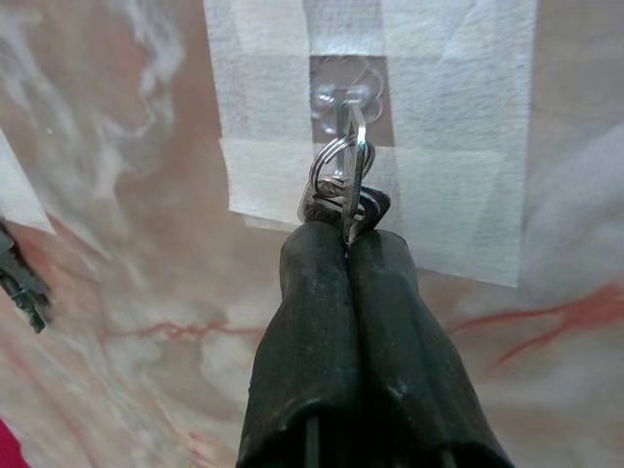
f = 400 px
(1) how about pixel (94,346), is it farther than 60 cm from the camera
A: Yes B: No
Solution: B
(2) Give me the range from the camera to pixel (192,422).
A: 26 cm B: 13 cm C: 37 cm D: 18 cm
Solution: A
(3) Give me the direct distance from pixel (528,382) to pixel (192,422).
A: 3 cm B: 21 cm C: 5 cm D: 10 cm
Solution: B
(4) Who's closer to the camera, pixel (328,298) or pixel (61,381)?
A: pixel (61,381) B: pixel (328,298)
Solution: B
(5) What is the direct line distance between pixel (283,132) and pixel (455,42)?
A: 12 cm B: 6 cm
Solution: B
(6) distance camera pixel (528,382)
A: 7 cm B: 14 cm
Solution: B
(7) Based on this photo, what's the distance between pixel (61,381) and pixel (94,346)?
A: 17 cm B: 9 cm
Solution: B
